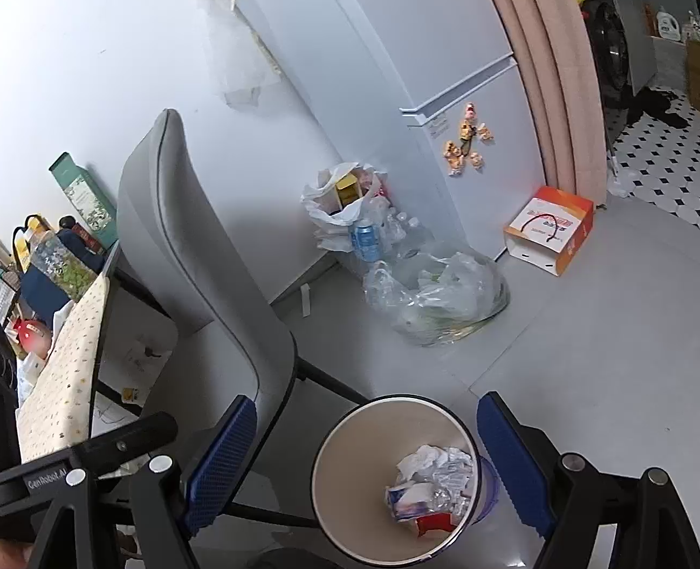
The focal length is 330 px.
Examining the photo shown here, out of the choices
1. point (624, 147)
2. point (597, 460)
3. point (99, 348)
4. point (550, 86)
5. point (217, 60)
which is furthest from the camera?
point (624, 147)

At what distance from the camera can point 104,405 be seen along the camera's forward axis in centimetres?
107.3

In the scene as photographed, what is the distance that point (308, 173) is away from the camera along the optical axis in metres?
1.164

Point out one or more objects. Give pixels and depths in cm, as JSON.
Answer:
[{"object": "white fridge", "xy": [418, 45], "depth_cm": 57.1}]

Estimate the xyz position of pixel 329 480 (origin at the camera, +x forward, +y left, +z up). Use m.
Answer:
(0.432, 0.034, -0.291)

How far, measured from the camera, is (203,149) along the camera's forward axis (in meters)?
0.954

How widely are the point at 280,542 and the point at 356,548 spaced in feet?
2.004

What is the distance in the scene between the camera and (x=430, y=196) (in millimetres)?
876

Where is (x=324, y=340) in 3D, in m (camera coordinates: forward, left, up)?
(1.166, 0.090, -0.197)

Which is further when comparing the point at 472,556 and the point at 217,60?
the point at 217,60

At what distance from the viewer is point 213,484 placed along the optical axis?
7.1 centimetres

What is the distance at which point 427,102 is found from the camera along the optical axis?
0.643m

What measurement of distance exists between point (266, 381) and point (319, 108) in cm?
84.1

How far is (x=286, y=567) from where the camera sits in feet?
0.924

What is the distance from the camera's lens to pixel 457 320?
0.833 metres

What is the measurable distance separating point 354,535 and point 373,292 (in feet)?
2.085

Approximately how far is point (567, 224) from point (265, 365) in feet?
2.975

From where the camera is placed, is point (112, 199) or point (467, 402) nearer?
point (467, 402)
